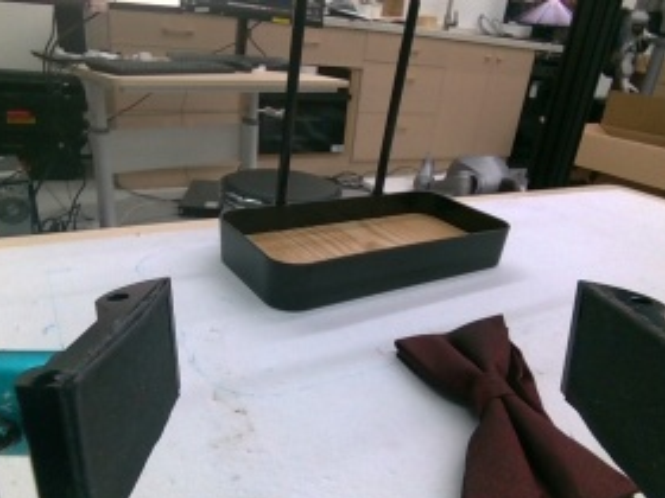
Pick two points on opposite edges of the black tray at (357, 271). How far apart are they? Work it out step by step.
Physical span: about 19.7 cm
Edges: (227, 264), (505, 233)
Apparent span = sqrt((505 - 227)^2 + (264 - 233)^2) = 280 px
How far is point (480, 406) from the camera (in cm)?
21.0
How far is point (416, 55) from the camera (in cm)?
294.9
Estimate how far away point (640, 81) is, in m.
3.425
